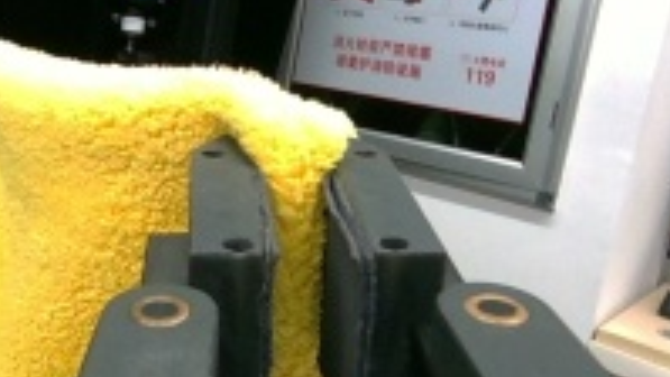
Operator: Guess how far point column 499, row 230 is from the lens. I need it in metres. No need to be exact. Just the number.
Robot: 1.37
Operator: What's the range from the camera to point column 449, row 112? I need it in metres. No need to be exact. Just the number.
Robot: 1.40
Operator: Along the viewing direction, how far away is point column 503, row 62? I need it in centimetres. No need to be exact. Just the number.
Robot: 134
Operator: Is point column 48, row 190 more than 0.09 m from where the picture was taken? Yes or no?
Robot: Yes
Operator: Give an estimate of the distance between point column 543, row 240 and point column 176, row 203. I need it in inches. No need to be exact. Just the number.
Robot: 50
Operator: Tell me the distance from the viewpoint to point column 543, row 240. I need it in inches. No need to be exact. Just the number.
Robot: 53
